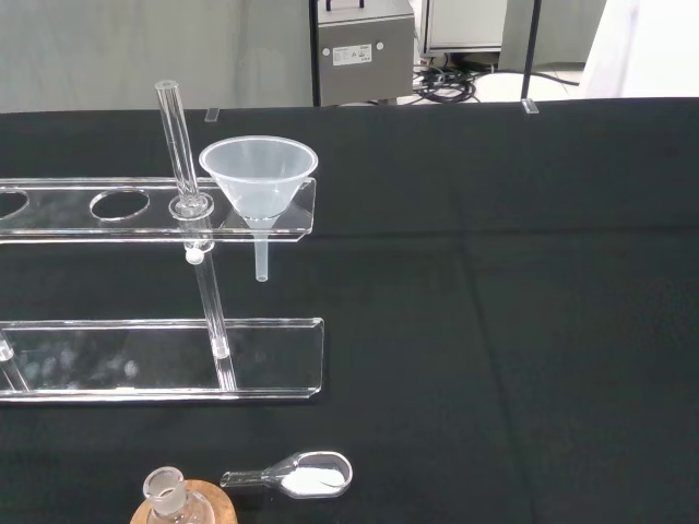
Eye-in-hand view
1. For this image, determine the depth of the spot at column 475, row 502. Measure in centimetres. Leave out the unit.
54.0
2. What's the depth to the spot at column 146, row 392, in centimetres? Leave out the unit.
62.3
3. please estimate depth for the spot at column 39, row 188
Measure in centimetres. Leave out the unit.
54.7
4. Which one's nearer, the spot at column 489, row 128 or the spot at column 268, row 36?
spot at column 489, row 128
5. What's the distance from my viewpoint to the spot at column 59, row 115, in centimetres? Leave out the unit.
102.9
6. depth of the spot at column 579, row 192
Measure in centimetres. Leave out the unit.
87.3
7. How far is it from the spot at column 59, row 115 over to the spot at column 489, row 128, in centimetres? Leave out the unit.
65.4
